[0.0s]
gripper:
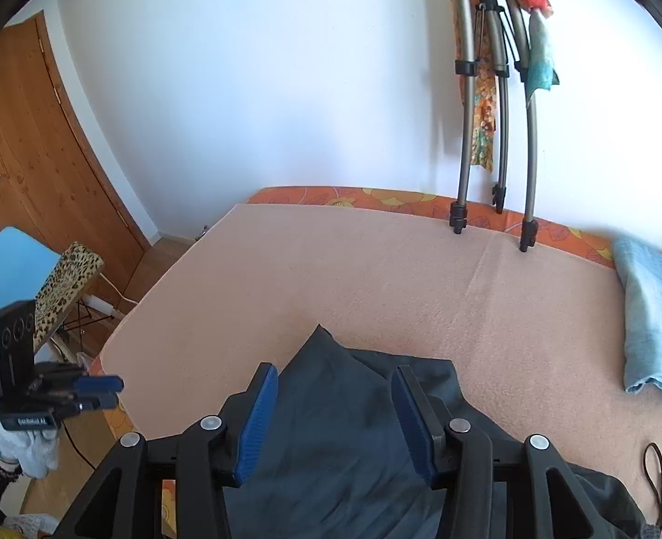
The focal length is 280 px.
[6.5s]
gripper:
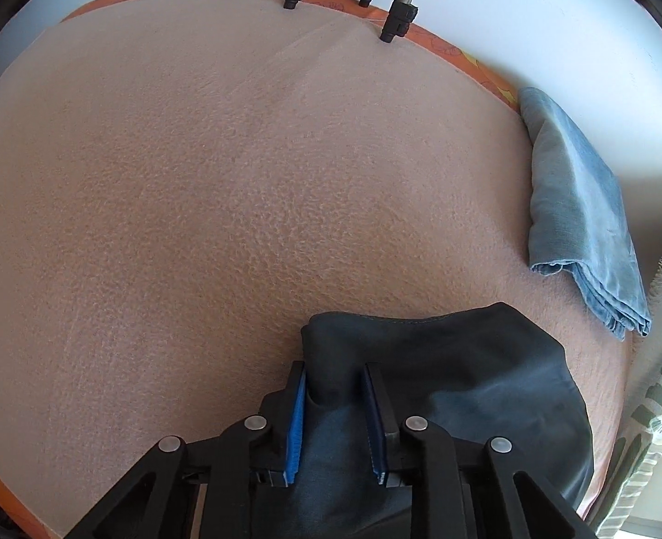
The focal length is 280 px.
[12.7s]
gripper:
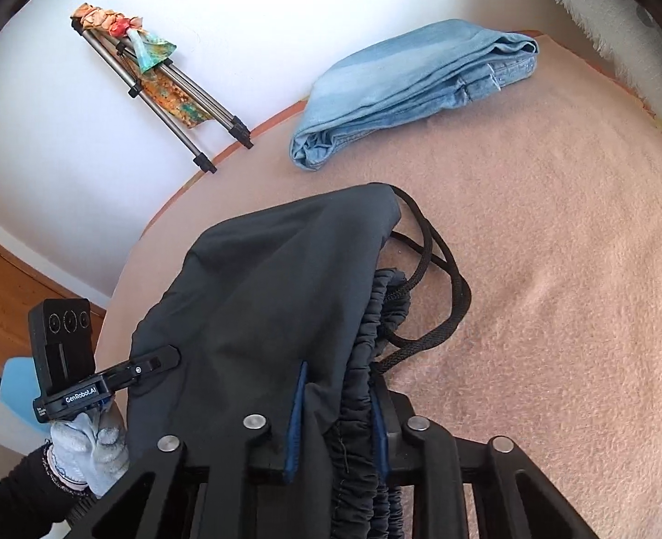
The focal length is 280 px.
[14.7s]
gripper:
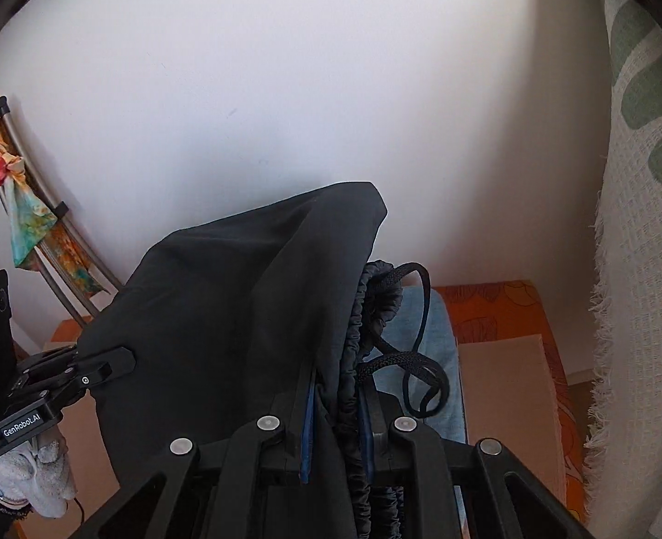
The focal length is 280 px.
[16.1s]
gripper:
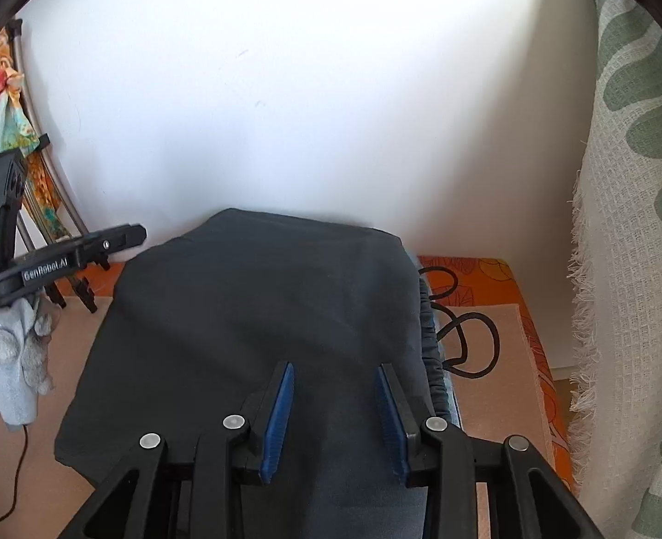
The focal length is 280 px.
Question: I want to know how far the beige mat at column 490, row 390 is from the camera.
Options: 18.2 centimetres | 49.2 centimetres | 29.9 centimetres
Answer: 18.2 centimetres

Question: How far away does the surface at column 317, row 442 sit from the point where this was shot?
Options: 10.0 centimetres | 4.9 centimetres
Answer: 10.0 centimetres

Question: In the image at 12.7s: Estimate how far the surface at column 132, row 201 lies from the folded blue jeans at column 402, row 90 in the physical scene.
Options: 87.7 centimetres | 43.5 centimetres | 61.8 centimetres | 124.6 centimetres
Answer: 87.7 centimetres

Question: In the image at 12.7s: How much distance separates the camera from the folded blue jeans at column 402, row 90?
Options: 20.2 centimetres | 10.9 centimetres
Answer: 20.2 centimetres

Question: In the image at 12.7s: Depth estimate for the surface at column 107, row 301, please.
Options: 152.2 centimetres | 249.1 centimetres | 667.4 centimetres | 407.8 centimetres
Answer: 152.2 centimetres

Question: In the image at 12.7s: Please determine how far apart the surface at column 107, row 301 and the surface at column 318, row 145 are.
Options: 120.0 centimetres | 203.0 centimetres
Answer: 203.0 centimetres

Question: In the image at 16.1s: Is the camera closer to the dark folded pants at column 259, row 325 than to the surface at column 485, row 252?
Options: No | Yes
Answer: Yes

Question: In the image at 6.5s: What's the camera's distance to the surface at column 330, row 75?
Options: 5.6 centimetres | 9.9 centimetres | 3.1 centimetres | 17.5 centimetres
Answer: 17.5 centimetres

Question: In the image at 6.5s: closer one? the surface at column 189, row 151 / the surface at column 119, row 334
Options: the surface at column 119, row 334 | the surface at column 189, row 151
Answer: the surface at column 119, row 334

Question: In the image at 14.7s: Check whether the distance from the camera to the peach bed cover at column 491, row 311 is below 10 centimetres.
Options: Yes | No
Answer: No

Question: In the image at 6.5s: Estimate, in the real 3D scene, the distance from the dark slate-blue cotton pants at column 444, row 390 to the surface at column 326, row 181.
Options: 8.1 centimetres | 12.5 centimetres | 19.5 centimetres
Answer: 12.5 centimetres

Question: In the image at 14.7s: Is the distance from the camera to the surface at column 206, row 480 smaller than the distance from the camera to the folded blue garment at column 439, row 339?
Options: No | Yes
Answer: Yes

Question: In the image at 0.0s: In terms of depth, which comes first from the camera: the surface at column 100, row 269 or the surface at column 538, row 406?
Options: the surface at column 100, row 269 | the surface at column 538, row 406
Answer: the surface at column 538, row 406

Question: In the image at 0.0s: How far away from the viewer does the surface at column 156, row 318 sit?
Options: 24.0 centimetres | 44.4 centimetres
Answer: 44.4 centimetres

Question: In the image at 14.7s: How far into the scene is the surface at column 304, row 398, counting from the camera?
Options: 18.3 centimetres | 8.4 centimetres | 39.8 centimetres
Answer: 8.4 centimetres

